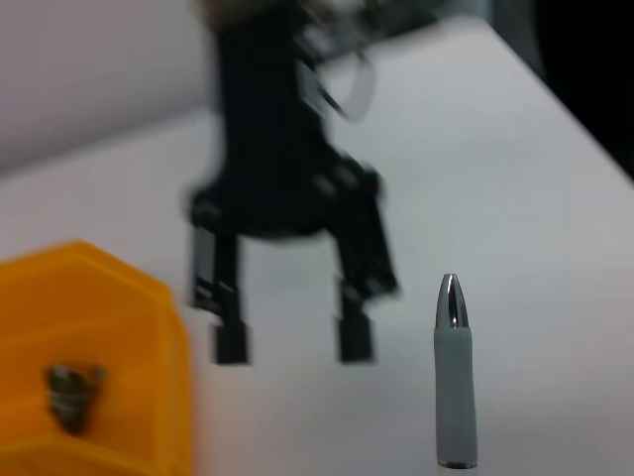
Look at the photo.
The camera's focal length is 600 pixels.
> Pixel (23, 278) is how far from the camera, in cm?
37.9 centimeters or so.
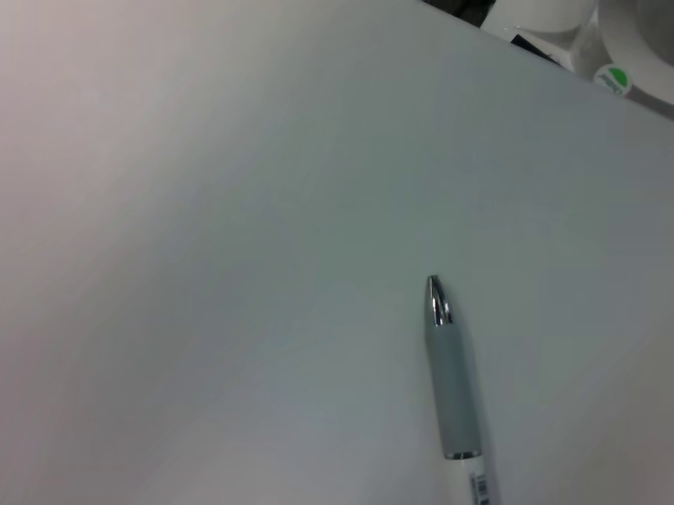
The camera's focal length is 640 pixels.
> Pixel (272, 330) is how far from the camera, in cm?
22.2 centimeters or so.
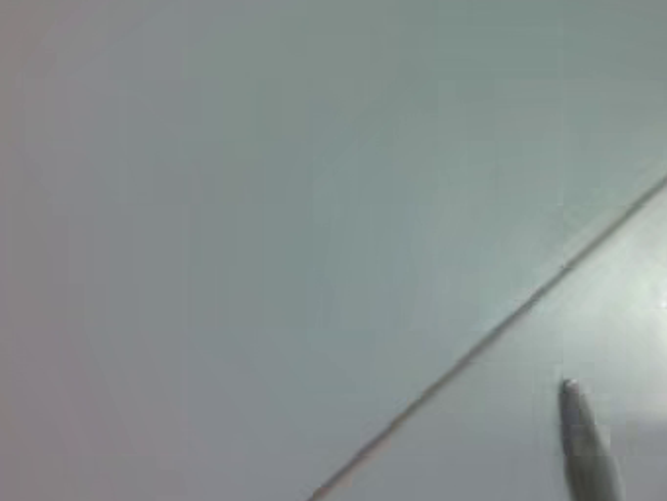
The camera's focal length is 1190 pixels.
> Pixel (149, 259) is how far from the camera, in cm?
47.9 centimeters or so.
